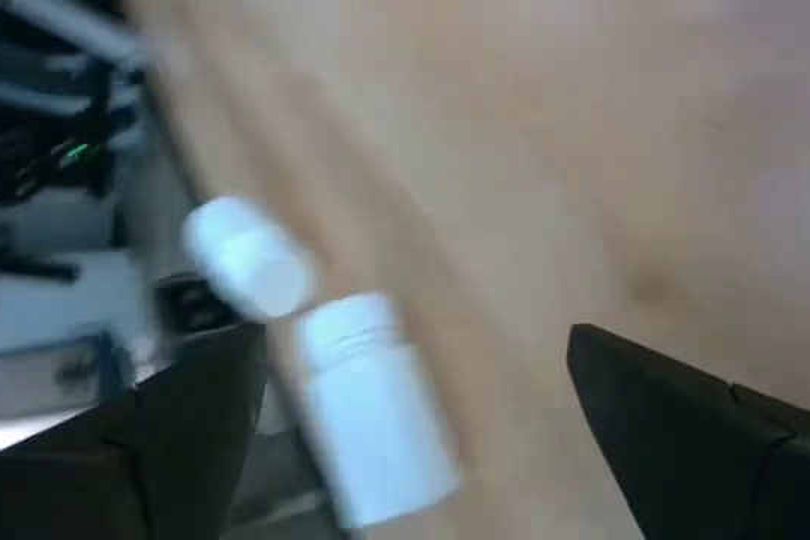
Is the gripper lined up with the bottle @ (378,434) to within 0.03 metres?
no
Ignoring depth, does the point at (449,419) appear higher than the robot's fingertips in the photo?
no
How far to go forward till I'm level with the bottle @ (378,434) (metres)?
0.050 metres
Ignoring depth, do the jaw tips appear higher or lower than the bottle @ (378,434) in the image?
higher
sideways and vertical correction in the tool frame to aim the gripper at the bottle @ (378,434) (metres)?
left: 0.013 metres, down: 0.064 metres
